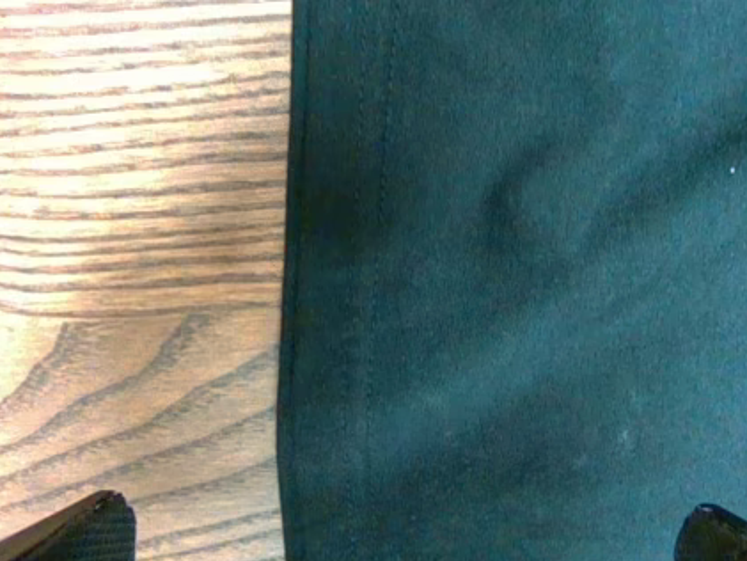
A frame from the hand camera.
Question: How big is the sideways gap from the hand to the dark cloth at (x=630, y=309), and which way?
Answer: 5.4 cm right

Question: How far does the hand have to reach forward to get level with the dark cloth?
Answer: 5.5 cm

